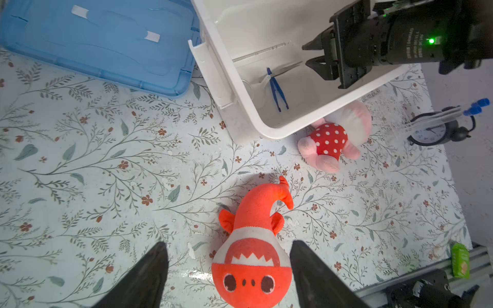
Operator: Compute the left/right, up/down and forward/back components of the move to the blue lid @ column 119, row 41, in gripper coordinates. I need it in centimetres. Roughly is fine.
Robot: left: 23 centimetres, up: 12 centimetres, forward: 36 centimetres
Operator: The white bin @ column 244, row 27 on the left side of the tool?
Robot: no
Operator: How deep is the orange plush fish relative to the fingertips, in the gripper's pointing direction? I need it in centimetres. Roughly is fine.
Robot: 9 centimetres
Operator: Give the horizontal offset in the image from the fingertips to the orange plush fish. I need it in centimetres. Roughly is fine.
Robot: right: 3 centimetres
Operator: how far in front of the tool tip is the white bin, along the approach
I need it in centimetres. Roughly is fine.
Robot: 37 centimetres
